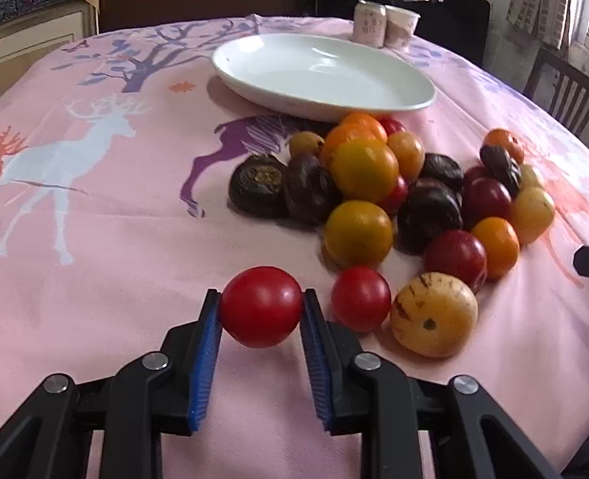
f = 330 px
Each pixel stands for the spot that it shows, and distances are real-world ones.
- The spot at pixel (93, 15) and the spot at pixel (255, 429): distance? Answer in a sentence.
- The vector from the spot at pixel (93, 15) to the spot at pixel (255, 429) has a length of 1353 mm.
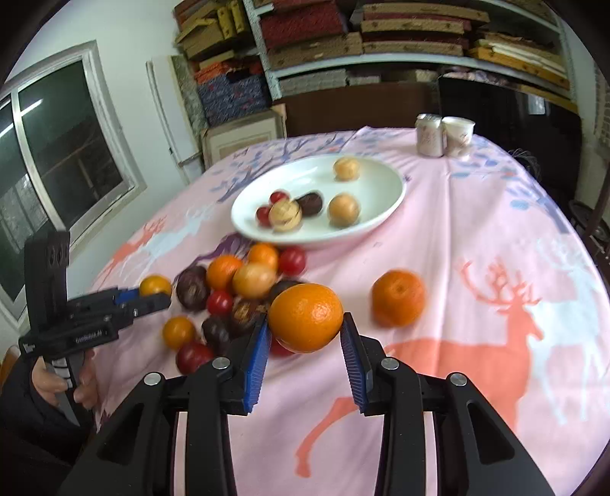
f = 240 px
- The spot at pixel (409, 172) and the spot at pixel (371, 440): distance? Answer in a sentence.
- The vector from the spot at pixel (409, 172) to the spot at pixel (371, 440) has a length of 415 mm.
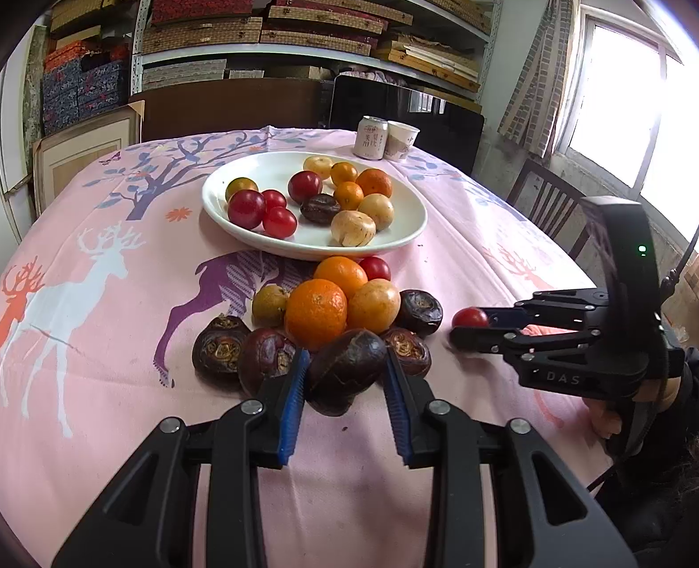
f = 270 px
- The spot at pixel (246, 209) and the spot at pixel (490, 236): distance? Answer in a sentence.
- The vector from the spot at pixel (246, 209) to the spot at pixel (490, 236) has a length of 327 mm.
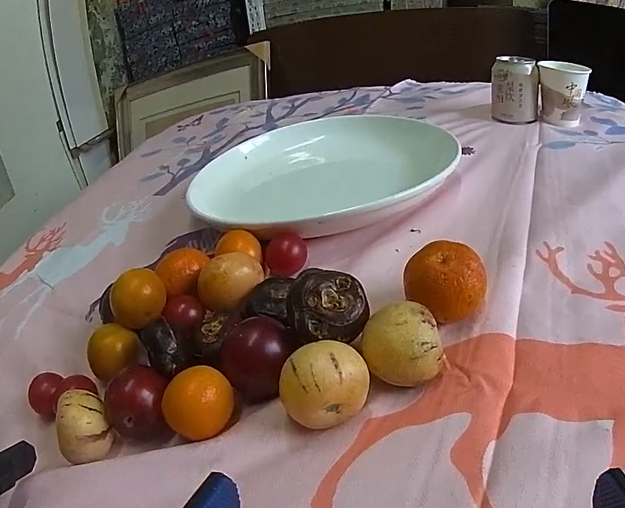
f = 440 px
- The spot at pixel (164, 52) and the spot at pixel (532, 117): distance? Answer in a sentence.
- The vector from the spot at pixel (164, 52) to the spot at pixel (532, 117) has a length of 1518 mm.
